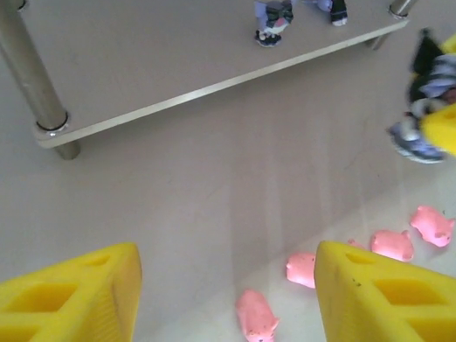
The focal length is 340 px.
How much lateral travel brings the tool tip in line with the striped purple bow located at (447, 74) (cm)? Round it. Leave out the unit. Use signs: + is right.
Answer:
+10
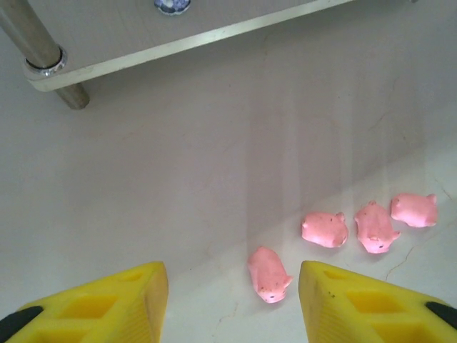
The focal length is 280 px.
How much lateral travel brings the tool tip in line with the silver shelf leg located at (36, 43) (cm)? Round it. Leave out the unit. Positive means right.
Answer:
-14
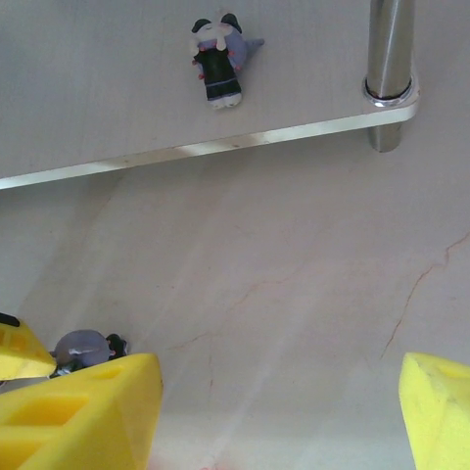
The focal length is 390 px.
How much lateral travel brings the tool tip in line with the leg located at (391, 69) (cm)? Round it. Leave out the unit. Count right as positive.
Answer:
+6
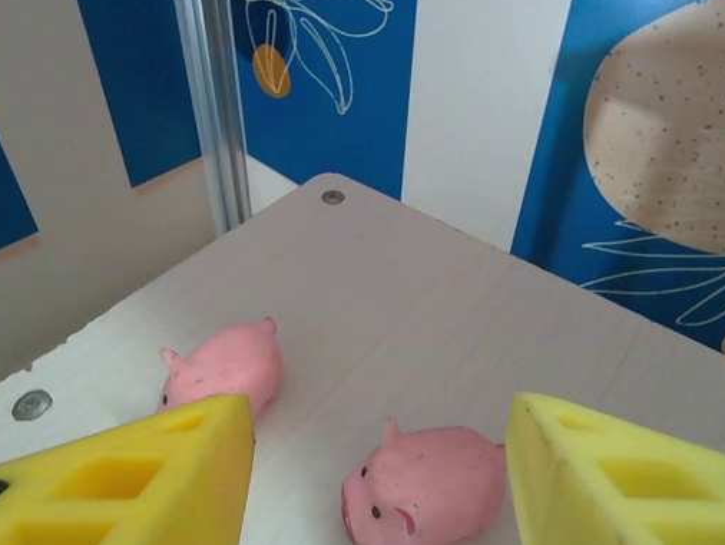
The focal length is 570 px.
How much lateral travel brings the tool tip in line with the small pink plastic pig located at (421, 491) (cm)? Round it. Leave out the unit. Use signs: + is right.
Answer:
+1
